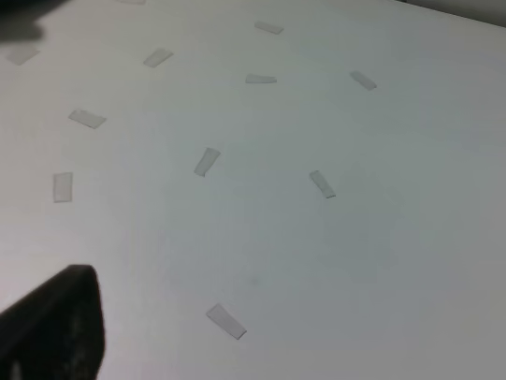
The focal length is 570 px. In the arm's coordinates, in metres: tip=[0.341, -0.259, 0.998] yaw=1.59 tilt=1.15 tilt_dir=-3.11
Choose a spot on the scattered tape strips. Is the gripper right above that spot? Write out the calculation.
Scattered tape strips: at (207, 162)
Going straight down, the gripper lands: below the image
Gap right in the image ≈ -0.080 m
Gap up in the image ≈ 0.278 m
Image right, in the arm's axes = (cos(yaw), sin(yaw)) = (cos(1.59), sin(1.59)) = (-0.019, 1.000)
Image up, in the arm's axes = (-sin(yaw), cos(yaw)) = (-1.000, -0.019)
Move = gap right × image right + gap up × image up = -0.080 × (-0.019, 1.000) + 0.278 × (-1.000, -0.019) = (-0.276, -0.085) m
New position = tip + move = (0.341, -0.259) + (-0.276, -0.085) = (0.065, -0.344) m
Distance to move = √((-0.276)² + (-0.085)²) = 0.289 m
Lined up (within 0.02 m)? 0.289 ≥ 0.02, so no
